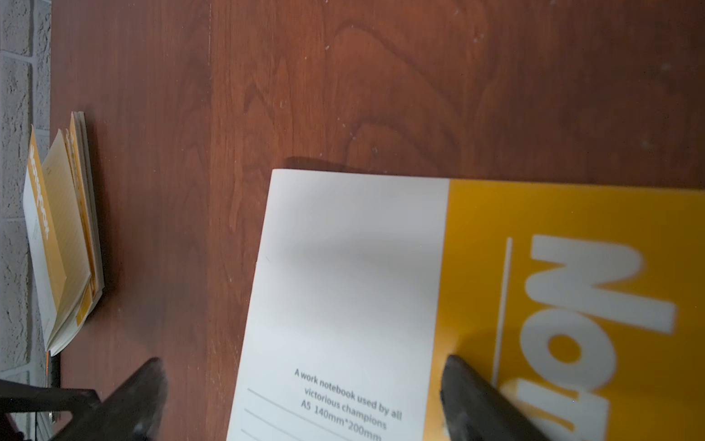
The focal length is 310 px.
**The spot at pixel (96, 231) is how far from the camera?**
11in

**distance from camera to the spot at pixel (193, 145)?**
7in

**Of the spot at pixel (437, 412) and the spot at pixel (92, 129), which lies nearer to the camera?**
the spot at pixel (437, 412)

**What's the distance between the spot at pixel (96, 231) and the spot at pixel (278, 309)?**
11in

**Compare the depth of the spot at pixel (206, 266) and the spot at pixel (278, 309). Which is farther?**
the spot at pixel (206, 266)

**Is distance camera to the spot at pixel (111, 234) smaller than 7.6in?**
nope

